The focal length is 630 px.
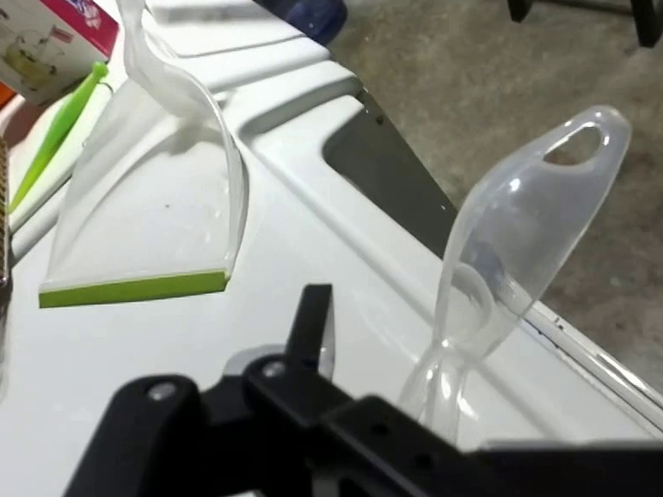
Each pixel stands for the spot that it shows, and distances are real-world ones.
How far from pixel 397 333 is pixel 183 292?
17.6 centimetres

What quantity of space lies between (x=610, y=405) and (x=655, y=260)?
3.584ft

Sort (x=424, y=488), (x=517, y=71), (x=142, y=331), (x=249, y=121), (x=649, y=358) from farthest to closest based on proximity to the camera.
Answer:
(x=517, y=71) > (x=649, y=358) > (x=249, y=121) > (x=142, y=331) > (x=424, y=488)

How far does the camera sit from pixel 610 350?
3.981ft

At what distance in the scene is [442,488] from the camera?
0.079 m

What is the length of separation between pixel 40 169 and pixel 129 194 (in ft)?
0.514

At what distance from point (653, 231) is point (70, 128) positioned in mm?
1133

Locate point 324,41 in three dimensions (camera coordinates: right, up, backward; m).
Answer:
(-0.024, 0.779, -2.362)

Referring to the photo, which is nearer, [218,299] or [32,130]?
[218,299]

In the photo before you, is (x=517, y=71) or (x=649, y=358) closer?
(x=649, y=358)

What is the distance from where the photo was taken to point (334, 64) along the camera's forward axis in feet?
2.099

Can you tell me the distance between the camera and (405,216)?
663 millimetres

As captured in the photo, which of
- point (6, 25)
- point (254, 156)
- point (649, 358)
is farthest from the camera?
point (649, 358)

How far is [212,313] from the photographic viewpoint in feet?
1.390

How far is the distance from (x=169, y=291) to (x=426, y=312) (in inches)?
7.79

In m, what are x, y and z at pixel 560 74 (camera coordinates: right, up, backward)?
(0.617, 0.470, -1.644)

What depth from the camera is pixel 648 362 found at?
1161mm

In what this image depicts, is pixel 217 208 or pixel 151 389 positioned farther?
pixel 217 208

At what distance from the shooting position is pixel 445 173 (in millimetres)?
1702

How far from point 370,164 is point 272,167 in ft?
0.431

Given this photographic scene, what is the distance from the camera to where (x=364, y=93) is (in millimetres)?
636

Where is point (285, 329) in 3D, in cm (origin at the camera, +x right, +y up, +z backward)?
(-2.7, -4.8, -38.2)

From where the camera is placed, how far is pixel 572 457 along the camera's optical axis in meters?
0.093
